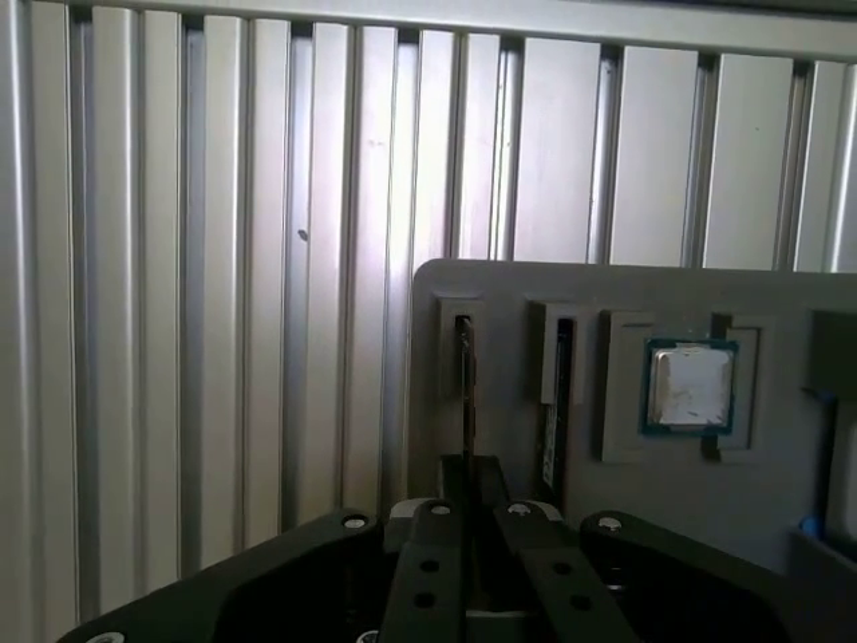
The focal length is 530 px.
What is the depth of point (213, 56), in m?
0.194
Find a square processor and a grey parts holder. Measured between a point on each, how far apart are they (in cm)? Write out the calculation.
Square processor: at (688, 378), depth ≈ 19.6 cm
Grey parts holder: at (737, 492), depth ≈ 21.4 cm
Difference in the image plane ≈ 5.6 cm
Depth difference = 21.4 - 19.6 = 1.8 cm
Distance = √(difference in the image plane² + depth difference²) = √(5.6² + 1.8²) = 5.9 cm
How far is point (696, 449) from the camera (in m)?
0.211
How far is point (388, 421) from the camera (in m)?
0.210
